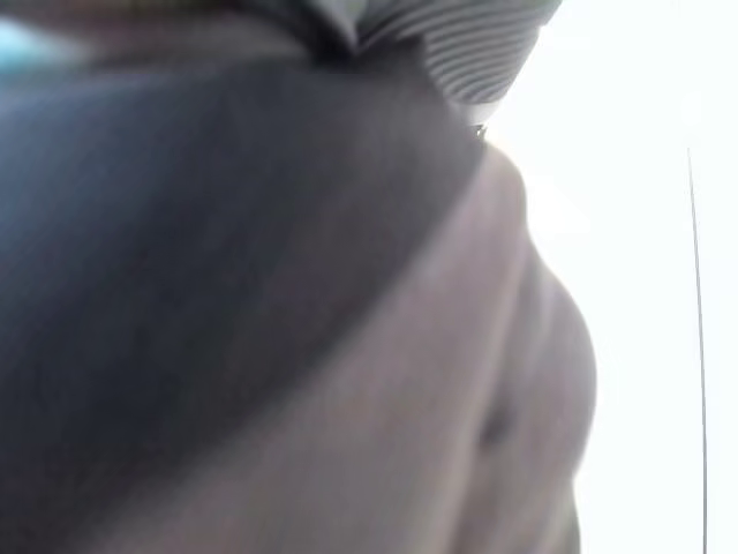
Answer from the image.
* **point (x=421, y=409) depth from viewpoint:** 9.7 centimeters
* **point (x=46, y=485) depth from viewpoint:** 6.2 centimeters
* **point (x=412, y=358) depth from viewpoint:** 9.8 centimeters
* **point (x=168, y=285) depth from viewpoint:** 7.8 centimeters
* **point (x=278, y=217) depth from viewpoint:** 9.1 centimeters
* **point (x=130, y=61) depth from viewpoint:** 8.8 centimeters
